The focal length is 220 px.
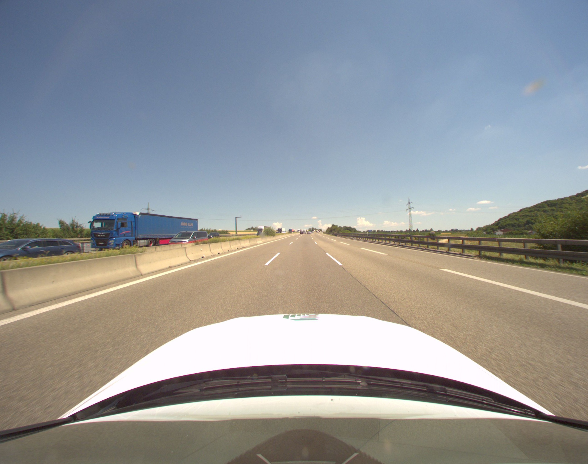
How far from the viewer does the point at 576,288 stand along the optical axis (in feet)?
18.6

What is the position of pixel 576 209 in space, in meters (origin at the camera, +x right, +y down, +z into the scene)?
(14.01, -1.06, 11.07)

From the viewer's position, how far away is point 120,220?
22.0 meters

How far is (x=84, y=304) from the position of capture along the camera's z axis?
4814 mm

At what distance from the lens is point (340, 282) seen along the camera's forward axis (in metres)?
6.71

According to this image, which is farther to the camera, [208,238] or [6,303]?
[208,238]

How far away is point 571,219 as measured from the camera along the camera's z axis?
11.0 m

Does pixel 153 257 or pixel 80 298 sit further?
pixel 153 257

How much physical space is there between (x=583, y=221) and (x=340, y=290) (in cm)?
1358

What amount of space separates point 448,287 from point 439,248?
13.3 metres

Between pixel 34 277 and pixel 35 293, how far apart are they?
1.18ft

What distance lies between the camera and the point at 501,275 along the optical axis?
7347 millimetres

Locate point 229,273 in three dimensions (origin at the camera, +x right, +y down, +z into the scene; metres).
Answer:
(-2.57, 1.58, 8.21)

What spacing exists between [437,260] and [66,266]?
14.3 metres

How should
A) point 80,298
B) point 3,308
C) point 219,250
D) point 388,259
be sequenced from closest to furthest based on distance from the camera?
1. point 3,308
2. point 80,298
3. point 388,259
4. point 219,250

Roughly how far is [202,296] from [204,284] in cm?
133

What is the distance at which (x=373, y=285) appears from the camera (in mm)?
6199

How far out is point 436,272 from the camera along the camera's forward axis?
8166mm

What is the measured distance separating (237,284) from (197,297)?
1.39 metres

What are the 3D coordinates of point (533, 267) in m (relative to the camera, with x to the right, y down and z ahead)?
(9.42, 1.47, 8.80)

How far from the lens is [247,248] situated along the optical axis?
20744 mm

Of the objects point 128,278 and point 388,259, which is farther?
point 388,259

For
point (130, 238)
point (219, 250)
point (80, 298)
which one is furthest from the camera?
point (130, 238)
